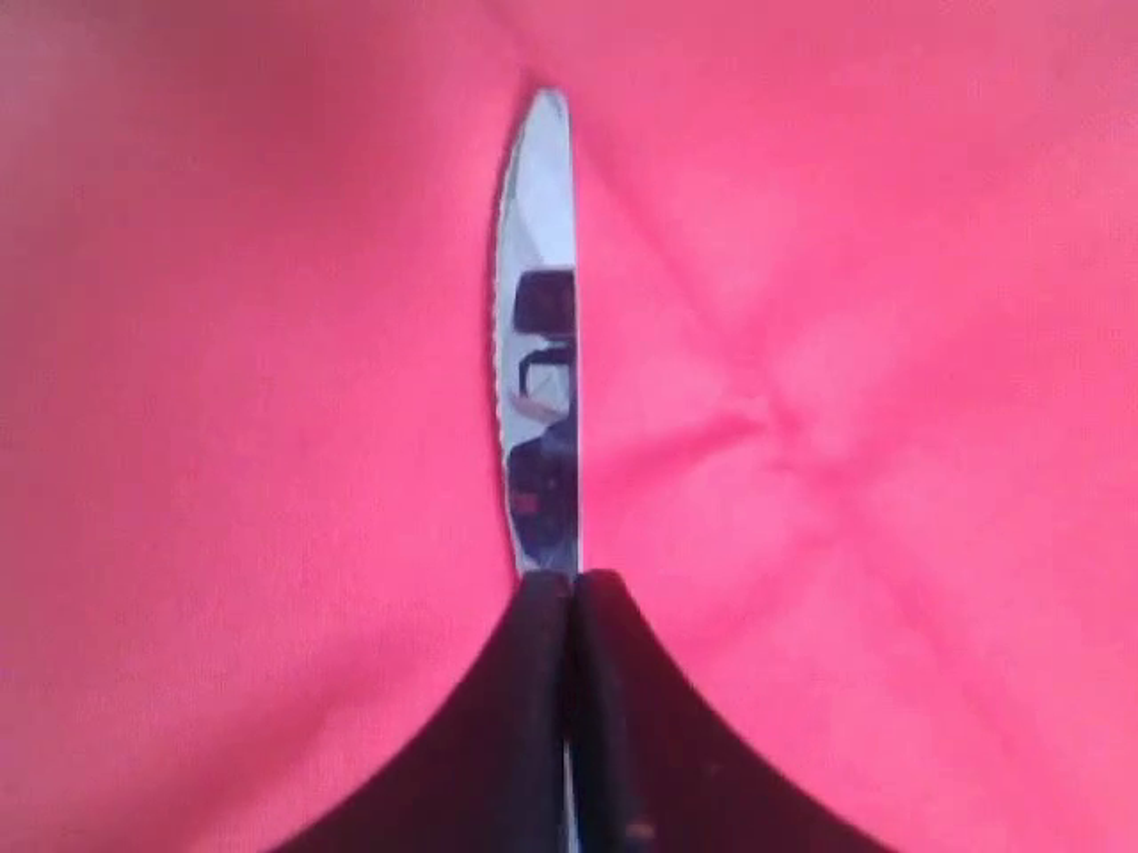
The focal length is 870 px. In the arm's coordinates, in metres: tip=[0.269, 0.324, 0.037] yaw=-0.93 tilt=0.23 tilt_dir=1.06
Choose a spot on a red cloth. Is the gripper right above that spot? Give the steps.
Red cloth: pixel (859, 311)
Spot straight below the gripper: (593, 530)
Offset right in the image ≈ 0.047 m
Offset up in the image ≈ 0.043 m
Image right, in the arm's axes = (cos(yaw), sin(yaw)) = (cos(-0.93), sin(-0.93)) = (0.598, -0.802)
Image up, in the arm's axes = (-sin(yaw), cos(yaw)) = (0.802, 0.598)
Move = offset right · image right + offset up · image up = 0.047 · (0.598, -0.802) + 0.043 · (0.802, 0.598) = (0.063, -0.012) m
Target = tip + move = (0.269, 0.324) + (0.063, -0.012) = (0.332, 0.312) m
Length of the move = √(0.063² + (-0.012)²) = 0.064 m
Lined up (within 0.02 m)? 0.064 ≥ 0.02, so no
